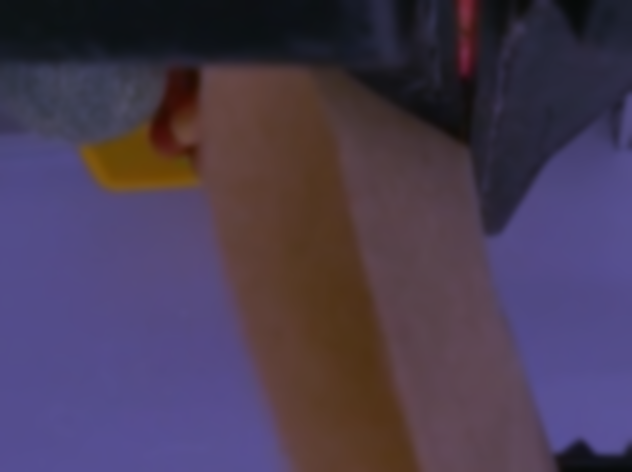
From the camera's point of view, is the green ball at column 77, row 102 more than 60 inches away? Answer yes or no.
No.
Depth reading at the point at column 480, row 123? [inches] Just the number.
4.2
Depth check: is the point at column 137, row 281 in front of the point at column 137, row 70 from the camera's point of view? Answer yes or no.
No.
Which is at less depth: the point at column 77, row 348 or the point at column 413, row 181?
point at column 413, row 181
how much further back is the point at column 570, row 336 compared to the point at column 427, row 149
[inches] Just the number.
26.4
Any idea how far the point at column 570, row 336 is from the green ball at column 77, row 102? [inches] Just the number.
17.3
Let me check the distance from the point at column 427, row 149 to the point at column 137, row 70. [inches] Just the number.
22.6
